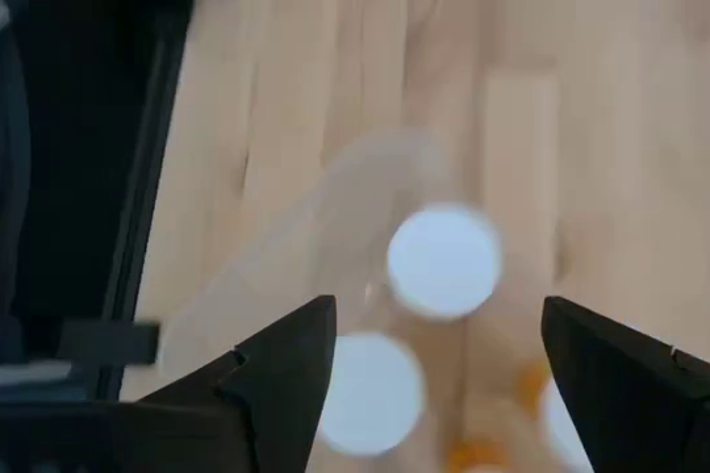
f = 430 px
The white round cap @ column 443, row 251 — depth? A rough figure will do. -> About 17cm from the camera.
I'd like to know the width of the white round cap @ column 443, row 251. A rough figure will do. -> 4cm
